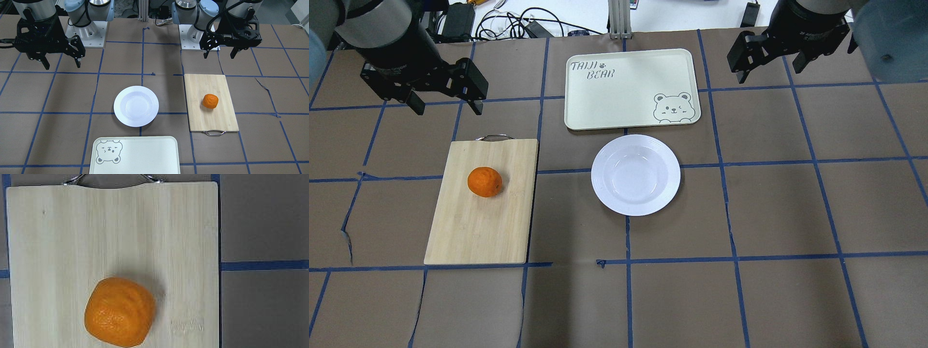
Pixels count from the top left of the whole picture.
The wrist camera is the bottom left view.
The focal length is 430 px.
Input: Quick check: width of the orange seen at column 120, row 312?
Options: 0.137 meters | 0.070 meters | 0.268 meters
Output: 0.070 meters
